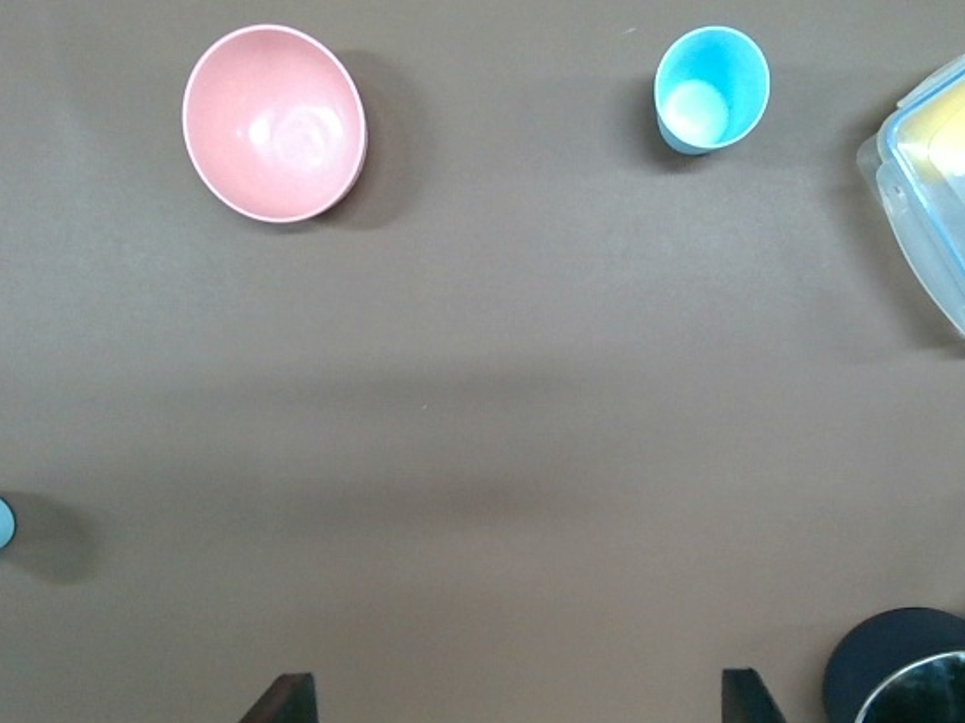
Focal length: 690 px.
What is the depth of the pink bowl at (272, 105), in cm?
50.0
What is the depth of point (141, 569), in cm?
63.2
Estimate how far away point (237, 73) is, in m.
0.51
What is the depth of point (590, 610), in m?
0.62
